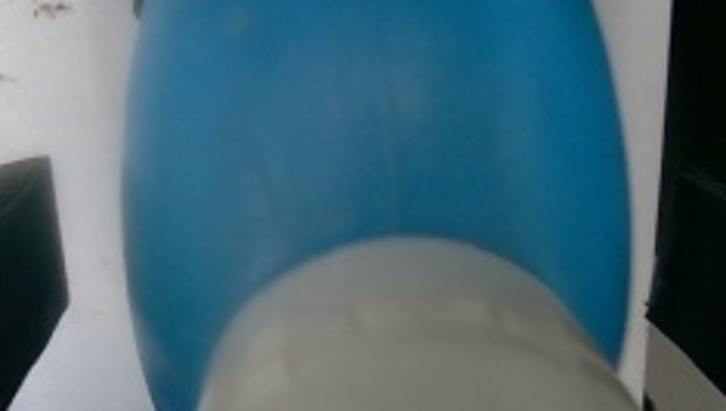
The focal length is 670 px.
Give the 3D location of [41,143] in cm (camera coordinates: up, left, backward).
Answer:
(2.5, 13.1, -25.9)

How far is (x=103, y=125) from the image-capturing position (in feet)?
0.85

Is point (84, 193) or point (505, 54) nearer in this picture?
point (505, 54)

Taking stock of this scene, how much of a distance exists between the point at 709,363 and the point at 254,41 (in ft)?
0.23

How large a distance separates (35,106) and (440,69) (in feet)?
0.73

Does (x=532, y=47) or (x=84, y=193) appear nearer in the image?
(x=532, y=47)

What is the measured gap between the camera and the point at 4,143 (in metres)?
0.26

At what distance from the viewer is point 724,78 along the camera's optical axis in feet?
1.25

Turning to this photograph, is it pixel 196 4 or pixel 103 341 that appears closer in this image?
pixel 196 4

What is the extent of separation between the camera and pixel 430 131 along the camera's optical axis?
0.08 metres

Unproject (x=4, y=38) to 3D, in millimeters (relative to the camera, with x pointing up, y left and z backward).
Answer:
(64, 138, -242)

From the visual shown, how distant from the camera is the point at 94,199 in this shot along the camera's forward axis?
270 millimetres

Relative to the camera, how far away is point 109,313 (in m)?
0.29

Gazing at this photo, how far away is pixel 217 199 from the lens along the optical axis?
0.08 meters

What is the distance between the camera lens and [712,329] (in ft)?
0.30

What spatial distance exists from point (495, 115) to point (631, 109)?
0.21 metres

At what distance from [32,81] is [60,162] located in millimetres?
34

